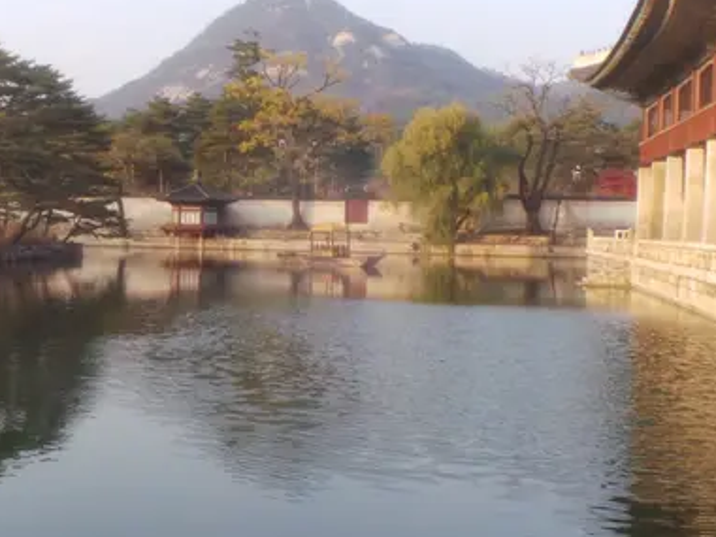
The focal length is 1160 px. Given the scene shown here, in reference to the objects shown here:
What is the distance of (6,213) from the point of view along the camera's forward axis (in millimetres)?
56607

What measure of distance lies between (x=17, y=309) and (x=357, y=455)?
20.2 metres

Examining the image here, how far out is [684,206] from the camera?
33.7 metres

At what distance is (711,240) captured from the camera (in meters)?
29.4

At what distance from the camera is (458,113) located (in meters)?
67.7

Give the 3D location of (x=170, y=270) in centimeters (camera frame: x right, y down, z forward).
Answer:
(-851, 8, 5236)

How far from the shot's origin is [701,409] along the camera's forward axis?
15.7 meters

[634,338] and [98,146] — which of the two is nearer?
[634,338]

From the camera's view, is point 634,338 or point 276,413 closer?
point 276,413

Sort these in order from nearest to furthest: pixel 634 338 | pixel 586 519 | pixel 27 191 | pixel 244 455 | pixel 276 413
pixel 586 519
pixel 244 455
pixel 276 413
pixel 634 338
pixel 27 191

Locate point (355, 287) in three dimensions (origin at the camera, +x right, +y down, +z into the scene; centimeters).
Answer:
(-11, 66, 4126)

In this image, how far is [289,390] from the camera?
1733 centimetres

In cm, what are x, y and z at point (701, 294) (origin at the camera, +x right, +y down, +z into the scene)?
(805, 61, 2767)

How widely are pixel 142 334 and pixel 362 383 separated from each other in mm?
8320

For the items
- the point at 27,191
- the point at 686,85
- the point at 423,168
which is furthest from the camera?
the point at 423,168

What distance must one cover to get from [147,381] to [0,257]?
3694cm

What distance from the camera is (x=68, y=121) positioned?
191 feet

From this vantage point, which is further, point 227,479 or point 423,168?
point 423,168

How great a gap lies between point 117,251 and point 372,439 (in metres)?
61.3

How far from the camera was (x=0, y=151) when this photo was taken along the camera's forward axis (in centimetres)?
5376

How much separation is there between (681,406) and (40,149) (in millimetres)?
43924

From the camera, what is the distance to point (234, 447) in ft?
44.3

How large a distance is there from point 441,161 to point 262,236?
16.6 metres
